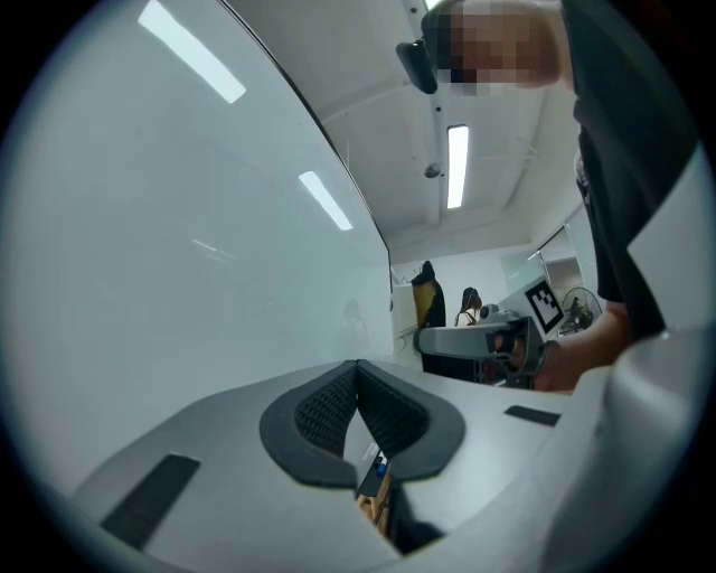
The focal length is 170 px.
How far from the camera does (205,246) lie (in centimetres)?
10.9

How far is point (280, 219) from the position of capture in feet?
0.649

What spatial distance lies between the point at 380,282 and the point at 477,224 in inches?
148.11

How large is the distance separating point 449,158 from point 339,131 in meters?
1.390

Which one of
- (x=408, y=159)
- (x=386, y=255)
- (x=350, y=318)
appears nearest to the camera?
(x=350, y=318)

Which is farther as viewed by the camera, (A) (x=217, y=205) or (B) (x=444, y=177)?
(B) (x=444, y=177)

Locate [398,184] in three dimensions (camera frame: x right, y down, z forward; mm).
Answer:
(705, -1733, 2606)

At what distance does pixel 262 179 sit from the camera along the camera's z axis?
0.169 m

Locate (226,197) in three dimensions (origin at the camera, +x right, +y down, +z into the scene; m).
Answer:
(-0.125, -0.084, 0.127)

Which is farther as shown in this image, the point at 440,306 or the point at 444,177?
the point at 444,177

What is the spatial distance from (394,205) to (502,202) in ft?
8.115

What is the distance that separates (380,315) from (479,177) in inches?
134.29

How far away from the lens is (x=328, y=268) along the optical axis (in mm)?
302

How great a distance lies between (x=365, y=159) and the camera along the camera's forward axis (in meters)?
2.155

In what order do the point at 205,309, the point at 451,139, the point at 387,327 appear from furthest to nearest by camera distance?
1. the point at 451,139
2. the point at 387,327
3. the point at 205,309

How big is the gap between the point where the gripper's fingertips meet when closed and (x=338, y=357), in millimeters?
204

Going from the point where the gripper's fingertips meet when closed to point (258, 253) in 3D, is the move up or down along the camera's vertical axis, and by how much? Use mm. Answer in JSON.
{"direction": "up", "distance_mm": 87}

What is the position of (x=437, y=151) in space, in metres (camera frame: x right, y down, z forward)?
(1.164, -1.938, 1.939)

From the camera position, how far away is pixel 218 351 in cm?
10.9

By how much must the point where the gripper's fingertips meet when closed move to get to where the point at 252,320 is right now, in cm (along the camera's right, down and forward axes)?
(-11.0, -1.9, 3.7)

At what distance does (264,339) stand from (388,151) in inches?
108.51

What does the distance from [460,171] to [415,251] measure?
204.6 cm

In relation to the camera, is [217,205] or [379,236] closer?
[217,205]

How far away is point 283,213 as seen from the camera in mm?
204

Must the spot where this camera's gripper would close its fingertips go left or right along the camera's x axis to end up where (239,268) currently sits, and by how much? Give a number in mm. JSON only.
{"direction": "left", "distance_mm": 119}

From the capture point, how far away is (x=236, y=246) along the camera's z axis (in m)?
0.138

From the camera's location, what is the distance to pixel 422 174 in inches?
93.85
